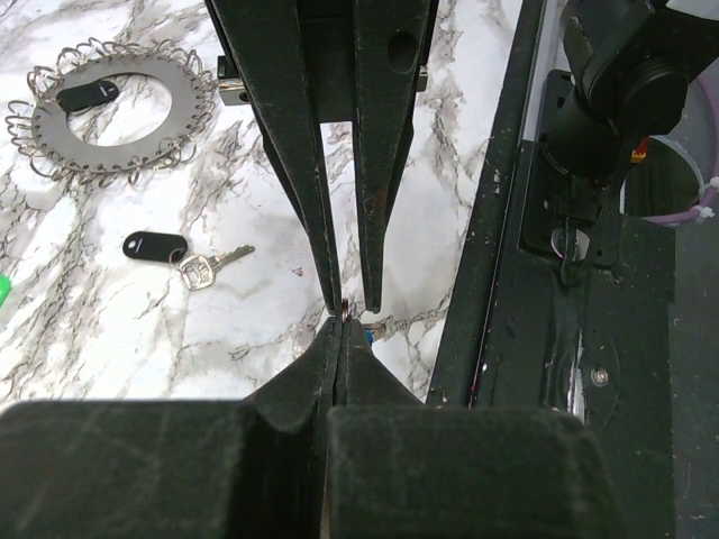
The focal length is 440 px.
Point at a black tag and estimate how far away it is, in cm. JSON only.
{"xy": [93, 94], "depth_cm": 37.4}
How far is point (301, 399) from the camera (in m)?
0.081
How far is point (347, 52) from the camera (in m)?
0.132
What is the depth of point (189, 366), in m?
0.280
